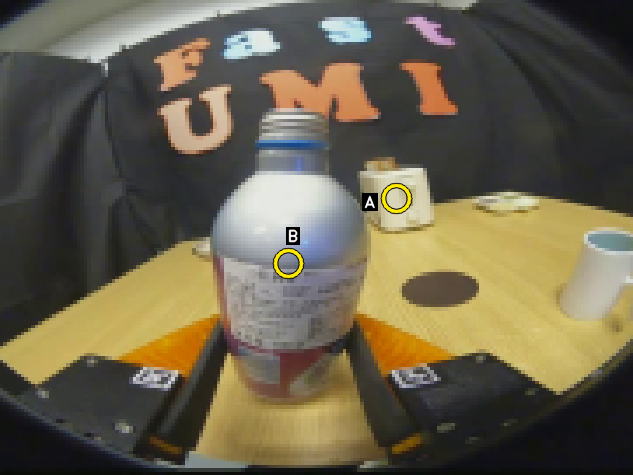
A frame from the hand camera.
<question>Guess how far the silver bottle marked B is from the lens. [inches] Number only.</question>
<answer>3.6</answer>
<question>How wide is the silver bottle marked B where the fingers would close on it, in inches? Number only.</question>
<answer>2.4</answer>
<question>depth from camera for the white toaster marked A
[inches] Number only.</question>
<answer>22.5</answer>
